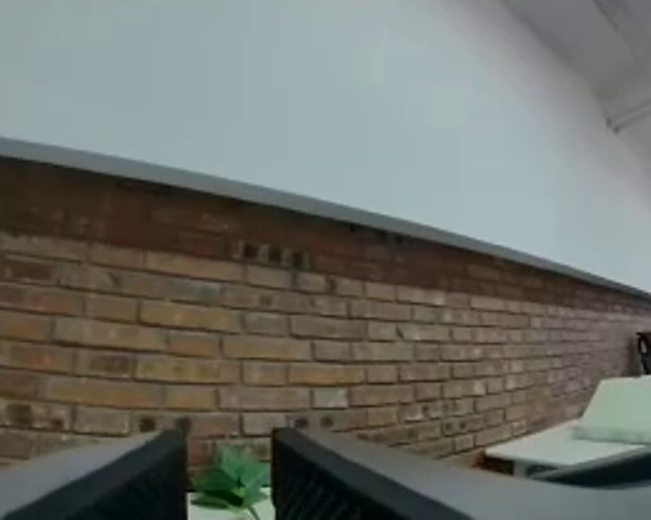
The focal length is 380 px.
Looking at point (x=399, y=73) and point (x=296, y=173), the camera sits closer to point (x=296, y=173).
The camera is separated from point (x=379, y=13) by 123.8 cm.
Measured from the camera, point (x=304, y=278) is 99.0 cm away.
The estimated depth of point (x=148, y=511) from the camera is 8.1 cm.
